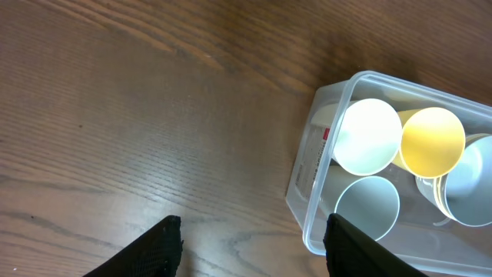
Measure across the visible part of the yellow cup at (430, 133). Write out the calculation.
Real span ≈ 7.6 cm
Edges: (426, 178), (434, 107)
Span in the image = √((434 - 426)² + (178 - 107)²) = 71 px
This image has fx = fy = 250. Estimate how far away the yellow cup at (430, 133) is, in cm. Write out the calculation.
Depth = focal length × real span / span in the image = 250 × 7.6 / 71 = 26.8 cm
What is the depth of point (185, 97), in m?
0.298
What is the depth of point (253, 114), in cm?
31.6
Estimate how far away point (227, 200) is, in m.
0.329
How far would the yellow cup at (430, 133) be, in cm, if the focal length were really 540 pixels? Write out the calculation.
Depth = focal length × real span / span in the image = 540 × 7.6 / 71 = 57.8 cm
